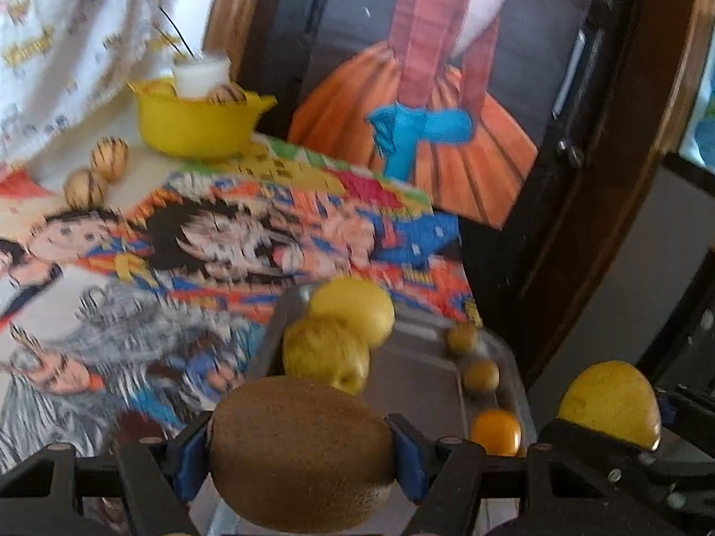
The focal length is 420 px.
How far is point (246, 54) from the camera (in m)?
0.804
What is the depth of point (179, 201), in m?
0.451
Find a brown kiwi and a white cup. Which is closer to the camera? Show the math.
Brown kiwi: pixel (298, 454), depth ~ 11.0 cm
White cup: pixel (200, 74), depth ~ 48.8 cm
Depths: 11.0 < 48.8
Answer: brown kiwi
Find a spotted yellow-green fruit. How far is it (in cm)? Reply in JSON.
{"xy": [612, 400], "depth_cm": 14.0}
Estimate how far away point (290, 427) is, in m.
0.114
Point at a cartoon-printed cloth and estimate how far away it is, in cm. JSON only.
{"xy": [45, 45], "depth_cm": 28.1}
